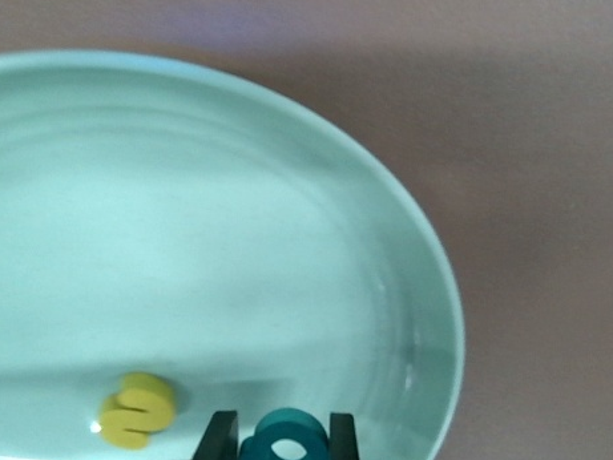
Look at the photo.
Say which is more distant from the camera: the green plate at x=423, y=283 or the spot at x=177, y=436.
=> The spot at x=177, y=436.
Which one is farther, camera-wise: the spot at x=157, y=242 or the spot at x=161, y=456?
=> The spot at x=161, y=456.
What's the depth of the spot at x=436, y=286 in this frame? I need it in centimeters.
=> 15.1 centimetres.
